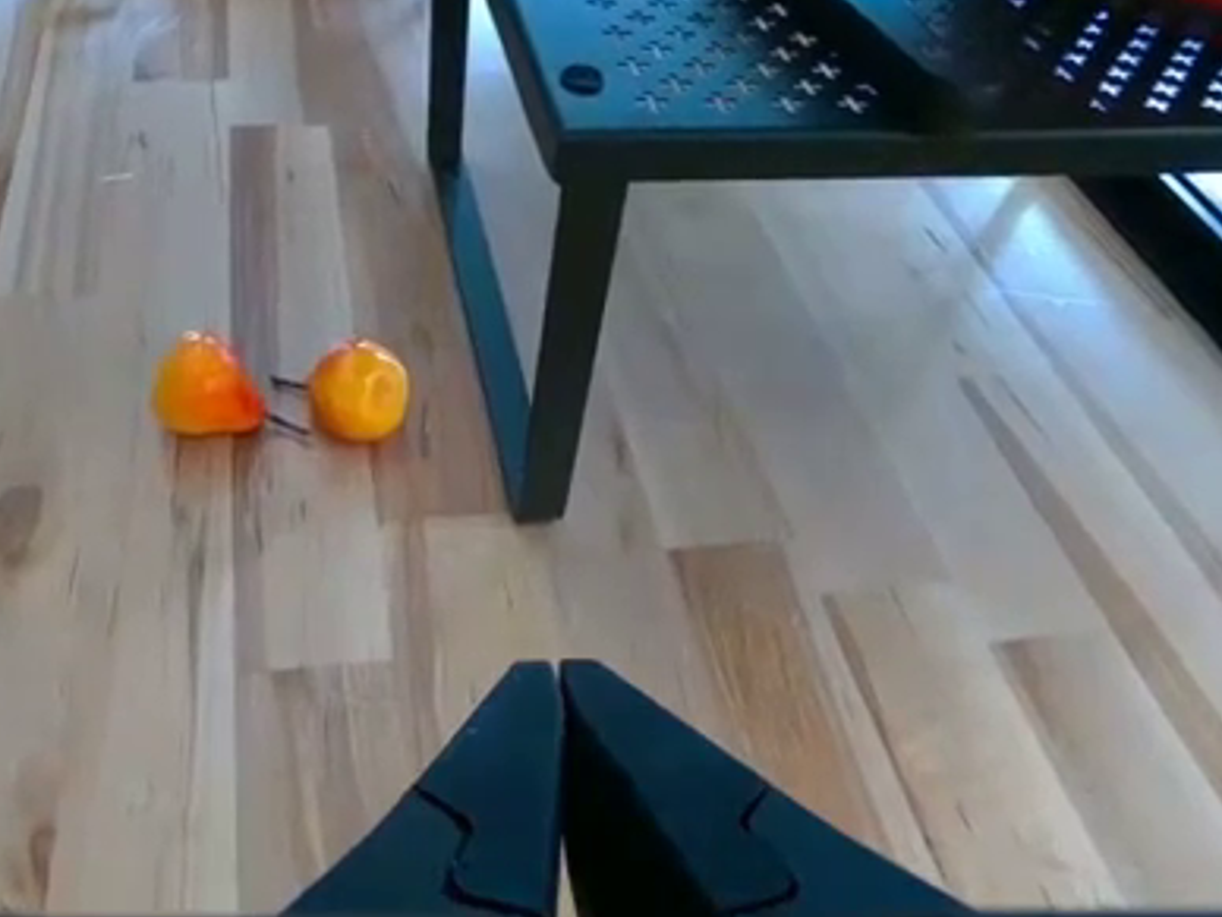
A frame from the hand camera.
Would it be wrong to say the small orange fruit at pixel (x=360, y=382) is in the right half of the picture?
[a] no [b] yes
b
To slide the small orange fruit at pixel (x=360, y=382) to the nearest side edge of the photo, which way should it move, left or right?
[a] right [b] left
b
